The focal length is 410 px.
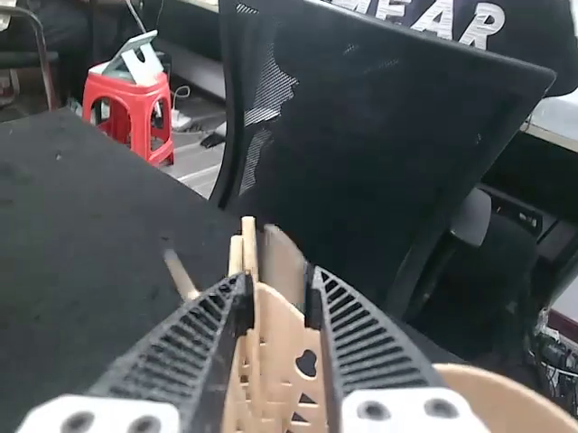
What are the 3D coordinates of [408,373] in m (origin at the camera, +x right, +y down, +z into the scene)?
(0.027, 0.035, 0.088)

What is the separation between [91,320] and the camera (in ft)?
0.990

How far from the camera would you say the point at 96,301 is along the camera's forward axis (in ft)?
1.036

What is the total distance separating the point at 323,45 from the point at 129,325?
34.8 centimetres

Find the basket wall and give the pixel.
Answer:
(282,335)

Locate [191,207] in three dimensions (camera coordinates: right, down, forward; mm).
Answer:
(-98, -4, 431)

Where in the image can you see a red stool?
[126,99]

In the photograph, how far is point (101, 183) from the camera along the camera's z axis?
0.428m

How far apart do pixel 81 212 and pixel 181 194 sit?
0.099 metres

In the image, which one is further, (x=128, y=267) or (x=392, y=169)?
(x=392, y=169)

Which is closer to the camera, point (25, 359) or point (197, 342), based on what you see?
point (197, 342)

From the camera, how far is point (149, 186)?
0.443 meters

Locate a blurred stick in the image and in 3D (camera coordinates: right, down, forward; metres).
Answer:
(179, 274), at (-0.091, 0.056, 0.357)

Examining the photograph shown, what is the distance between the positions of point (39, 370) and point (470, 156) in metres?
0.441

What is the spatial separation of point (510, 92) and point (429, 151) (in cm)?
9.9

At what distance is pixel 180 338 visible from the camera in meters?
0.097

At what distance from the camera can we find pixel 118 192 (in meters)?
0.424

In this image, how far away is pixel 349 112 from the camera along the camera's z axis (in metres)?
0.483

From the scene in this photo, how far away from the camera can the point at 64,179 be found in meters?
0.420

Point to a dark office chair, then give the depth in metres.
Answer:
(379, 135), 0.481 metres

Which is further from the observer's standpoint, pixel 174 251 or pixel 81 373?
pixel 174 251
